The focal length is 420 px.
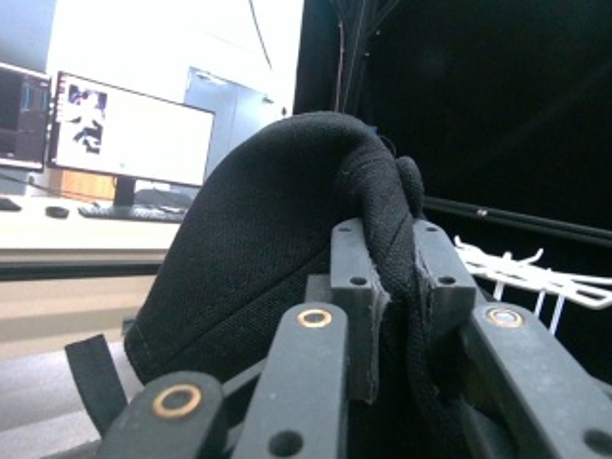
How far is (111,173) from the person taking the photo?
1.762m

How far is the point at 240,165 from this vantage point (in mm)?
165

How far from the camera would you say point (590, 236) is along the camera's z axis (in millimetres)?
1033

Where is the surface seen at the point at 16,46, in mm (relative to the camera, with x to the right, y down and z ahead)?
(-1378, -875, 2098)

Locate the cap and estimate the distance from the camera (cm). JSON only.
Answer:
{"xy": [261, 259], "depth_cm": 15.3}

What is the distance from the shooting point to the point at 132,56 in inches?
120.52

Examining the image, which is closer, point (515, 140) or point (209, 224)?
point (209, 224)

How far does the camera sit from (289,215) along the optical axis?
0.525 feet

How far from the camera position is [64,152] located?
1.652 meters

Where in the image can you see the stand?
(547,278)

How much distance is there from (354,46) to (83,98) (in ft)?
3.468

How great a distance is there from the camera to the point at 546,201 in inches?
44.23

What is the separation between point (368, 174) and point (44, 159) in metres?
1.804

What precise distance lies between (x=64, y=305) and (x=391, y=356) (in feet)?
5.097

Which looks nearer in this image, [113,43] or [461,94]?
[461,94]

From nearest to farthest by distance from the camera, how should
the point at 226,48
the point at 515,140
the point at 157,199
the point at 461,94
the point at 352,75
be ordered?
the point at 515,140, the point at 461,94, the point at 352,75, the point at 157,199, the point at 226,48

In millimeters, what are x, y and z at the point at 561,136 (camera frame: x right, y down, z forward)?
(710, -258, 1093)

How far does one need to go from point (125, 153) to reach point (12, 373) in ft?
3.328

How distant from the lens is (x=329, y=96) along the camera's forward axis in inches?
62.92
